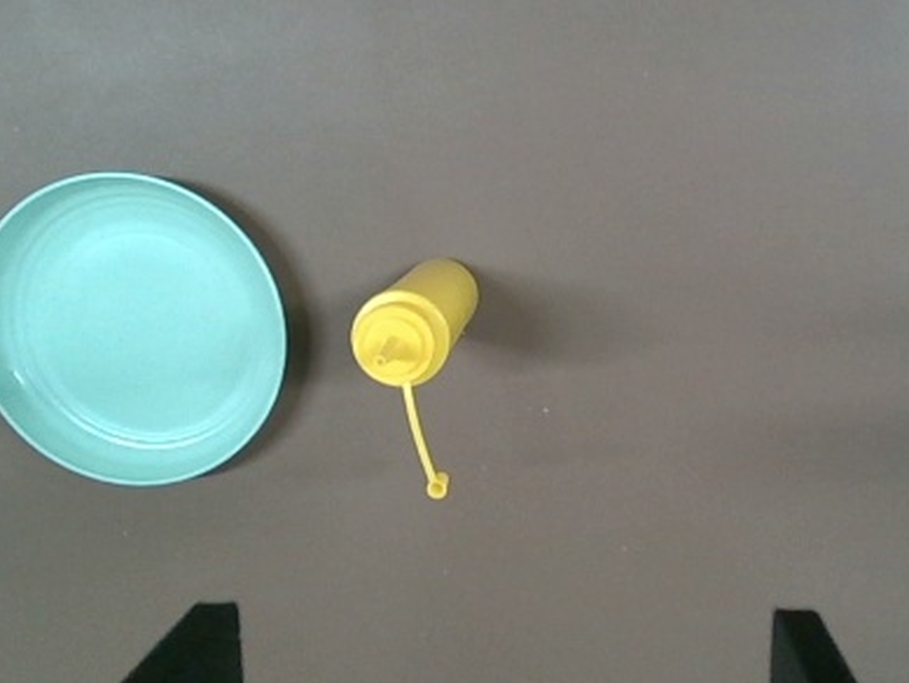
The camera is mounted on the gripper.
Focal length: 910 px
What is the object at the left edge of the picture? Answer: It is a round turquoise plate.
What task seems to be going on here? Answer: The gripper seems to be positioned over a tabletop to pick up or move the yellow squeeze bottle.
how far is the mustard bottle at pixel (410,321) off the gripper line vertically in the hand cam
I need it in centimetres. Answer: up 1.8
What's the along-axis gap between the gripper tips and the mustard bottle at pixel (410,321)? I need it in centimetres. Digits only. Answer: 26.6
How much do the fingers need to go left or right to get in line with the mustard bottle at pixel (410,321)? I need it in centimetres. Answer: left 6.3
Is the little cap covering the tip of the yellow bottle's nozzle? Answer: No, the cap is hanging off to the side on its strap.
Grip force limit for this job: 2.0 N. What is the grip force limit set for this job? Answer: 2.0 N
